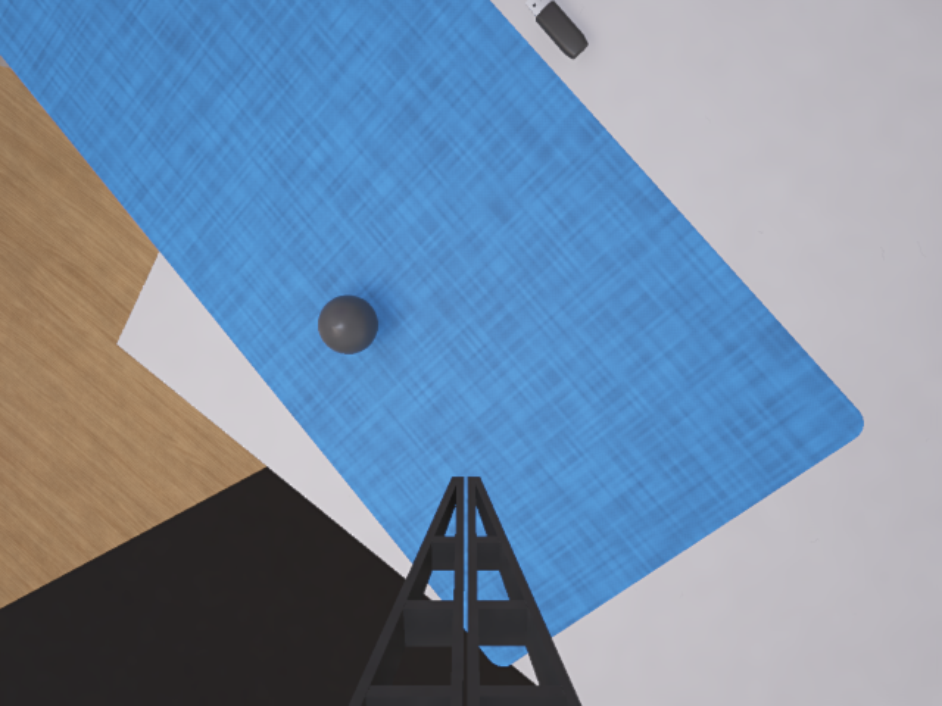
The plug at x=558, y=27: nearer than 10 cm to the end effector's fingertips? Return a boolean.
False
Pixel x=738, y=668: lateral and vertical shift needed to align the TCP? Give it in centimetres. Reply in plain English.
The lateral and vertical move bringing the gripper in line with pixel x=738, y=668 is 18.5 cm right and 28.2 cm down.
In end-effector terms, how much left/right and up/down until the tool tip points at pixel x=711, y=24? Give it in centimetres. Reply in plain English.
Depth aside, aligning with pixel x=711, y=24 needs a move of 14.7 cm right and 11.2 cm up.
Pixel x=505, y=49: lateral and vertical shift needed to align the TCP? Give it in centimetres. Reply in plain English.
You point straight at pixel x=505, y=49 after moving 2.6 cm right and 9.8 cm up.
